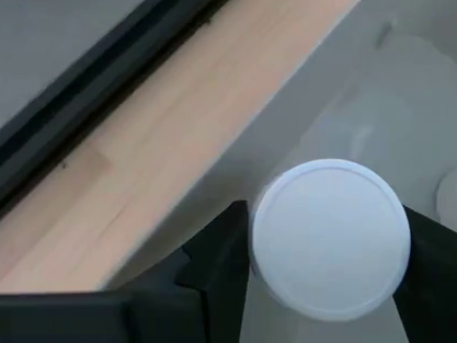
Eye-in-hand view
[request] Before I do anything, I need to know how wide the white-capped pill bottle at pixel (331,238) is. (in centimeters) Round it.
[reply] Around 4 centimeters, I'd say.
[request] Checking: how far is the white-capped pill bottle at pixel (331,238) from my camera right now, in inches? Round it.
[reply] Roughly 3 inches.
